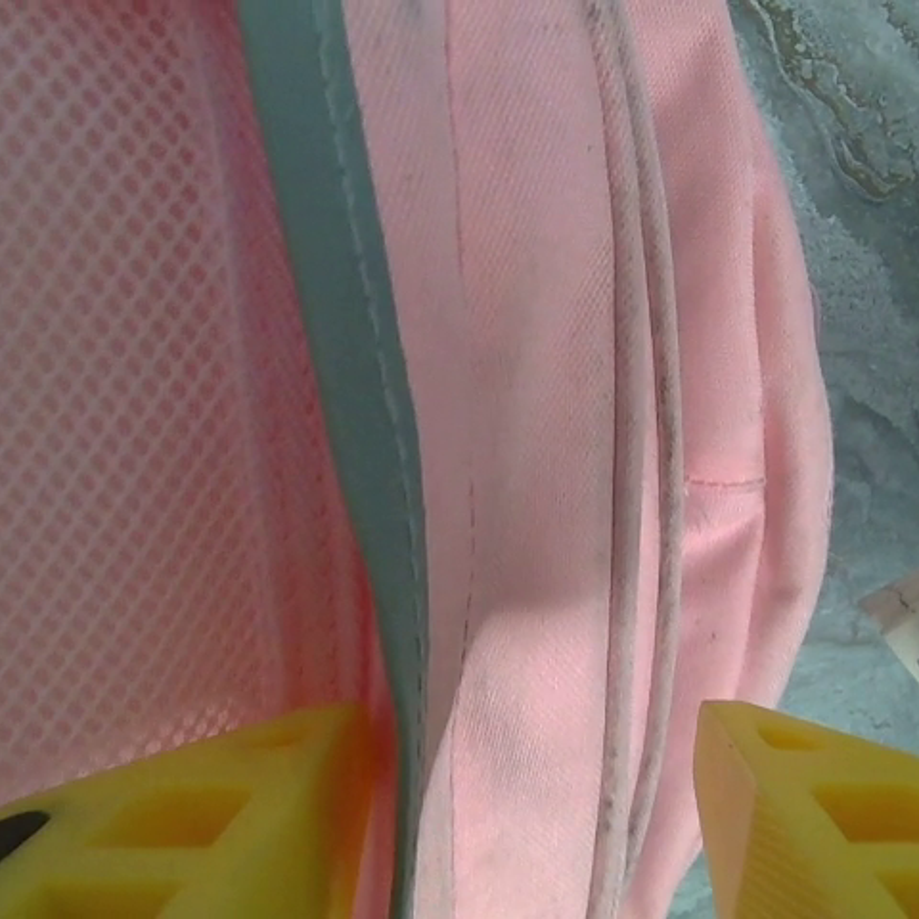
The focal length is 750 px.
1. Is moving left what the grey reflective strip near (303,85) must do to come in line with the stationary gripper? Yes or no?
no
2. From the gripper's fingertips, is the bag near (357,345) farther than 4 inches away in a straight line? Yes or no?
no
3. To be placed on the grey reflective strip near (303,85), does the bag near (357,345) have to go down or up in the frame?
up
